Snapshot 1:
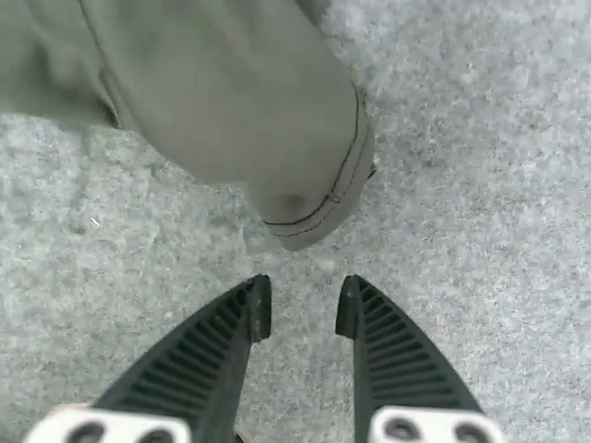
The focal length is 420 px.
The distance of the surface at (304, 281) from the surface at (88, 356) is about 10.5 cm.
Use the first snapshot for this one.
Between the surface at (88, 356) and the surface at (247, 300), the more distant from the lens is the surface at (88, 356).
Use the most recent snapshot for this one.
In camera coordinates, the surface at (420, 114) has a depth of 19.3 cm.
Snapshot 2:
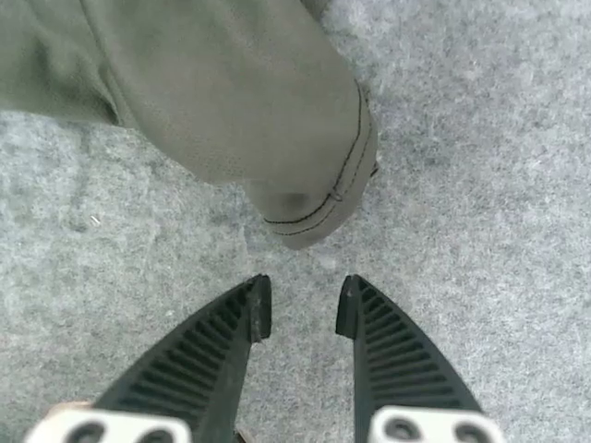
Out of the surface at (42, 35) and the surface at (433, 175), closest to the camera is the surface at (42, 35).
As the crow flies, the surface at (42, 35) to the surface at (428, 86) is 15.5 cm.
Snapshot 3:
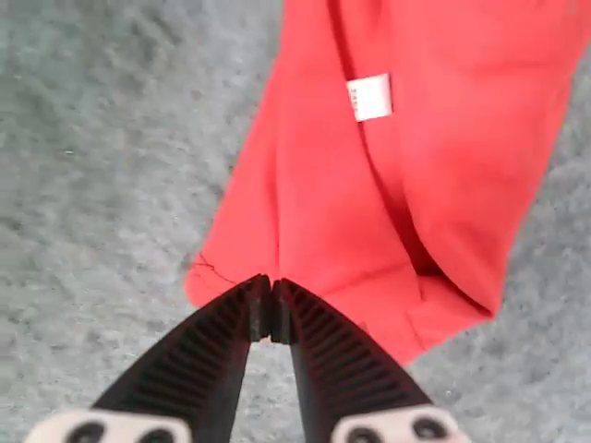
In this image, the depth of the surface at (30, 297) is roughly 20.1 cm.
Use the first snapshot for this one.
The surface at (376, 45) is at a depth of 18.5 cm.
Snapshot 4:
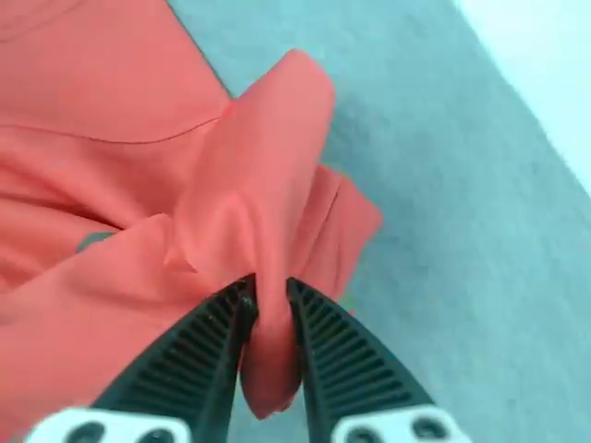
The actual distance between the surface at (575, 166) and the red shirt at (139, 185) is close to 32.1 cm.
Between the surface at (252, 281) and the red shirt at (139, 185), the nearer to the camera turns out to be the surface at (252, 281).
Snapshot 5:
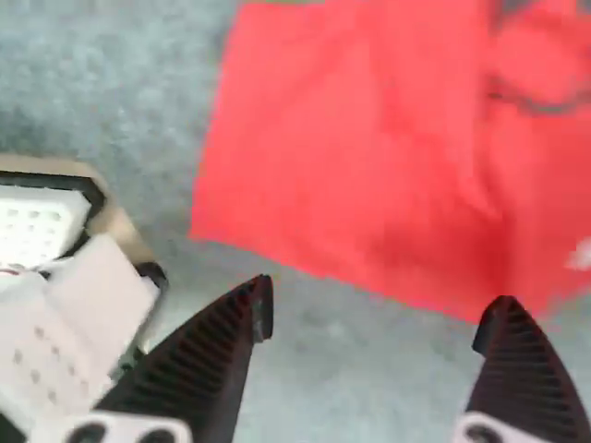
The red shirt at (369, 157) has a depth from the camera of 18.5 cm.
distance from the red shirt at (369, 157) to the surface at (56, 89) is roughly 14.0 cm
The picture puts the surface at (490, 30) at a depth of 15.7 cm.
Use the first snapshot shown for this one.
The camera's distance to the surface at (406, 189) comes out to 19.8 cm.
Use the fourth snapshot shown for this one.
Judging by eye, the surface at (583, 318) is 34.2 cm from the camera.
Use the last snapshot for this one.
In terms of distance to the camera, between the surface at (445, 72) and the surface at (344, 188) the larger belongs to the surface at (344, 188).
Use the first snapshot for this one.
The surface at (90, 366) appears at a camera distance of 19.3 cm.
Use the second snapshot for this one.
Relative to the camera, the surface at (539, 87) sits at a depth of 19.5 cm.
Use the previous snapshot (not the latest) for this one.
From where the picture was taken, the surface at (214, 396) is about 8.6 cm away.
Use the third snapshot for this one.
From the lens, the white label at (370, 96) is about 17.0 cm away.
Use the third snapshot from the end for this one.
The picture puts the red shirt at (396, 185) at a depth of 18.3 cm.
